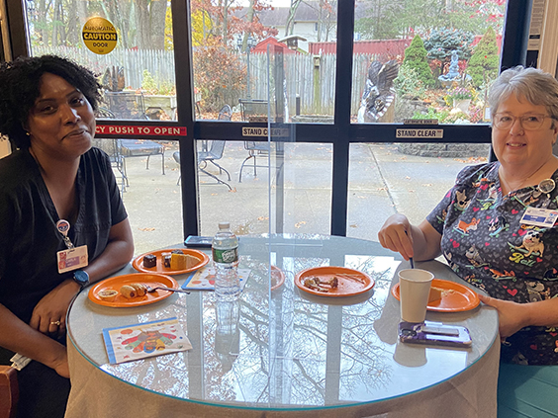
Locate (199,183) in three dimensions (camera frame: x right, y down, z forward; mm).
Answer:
(-439, -142, 2732)

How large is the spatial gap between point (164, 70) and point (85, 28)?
1.53 feet

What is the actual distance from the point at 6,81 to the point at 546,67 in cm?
226

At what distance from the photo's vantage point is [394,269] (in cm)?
161

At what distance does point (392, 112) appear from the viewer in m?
2.54

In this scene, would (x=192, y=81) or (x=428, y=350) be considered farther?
(x=192, y=81)

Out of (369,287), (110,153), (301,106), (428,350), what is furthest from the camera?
(110,153)

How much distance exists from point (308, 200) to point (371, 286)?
2.15ft

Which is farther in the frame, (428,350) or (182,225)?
(182,225)

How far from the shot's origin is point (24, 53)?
266 centimetres

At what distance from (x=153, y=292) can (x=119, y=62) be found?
1656mm

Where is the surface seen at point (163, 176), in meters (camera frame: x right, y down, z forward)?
(-0.64, -0.18, 2.75)

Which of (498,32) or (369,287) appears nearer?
(369,287)

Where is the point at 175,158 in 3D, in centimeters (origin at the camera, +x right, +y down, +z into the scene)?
(-56, -27, 270)

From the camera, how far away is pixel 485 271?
58.4 inches

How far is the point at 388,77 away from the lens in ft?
8.22

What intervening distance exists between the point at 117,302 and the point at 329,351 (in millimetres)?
606

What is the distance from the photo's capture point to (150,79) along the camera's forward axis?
2.62 meters

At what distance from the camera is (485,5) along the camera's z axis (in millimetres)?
2413

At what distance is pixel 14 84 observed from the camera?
151 cm

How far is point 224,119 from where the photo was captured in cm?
263

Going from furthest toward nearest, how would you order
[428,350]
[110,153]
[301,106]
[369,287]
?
[110,153], [301,106], [369,287], [428,350]

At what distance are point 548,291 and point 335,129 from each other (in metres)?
1.40
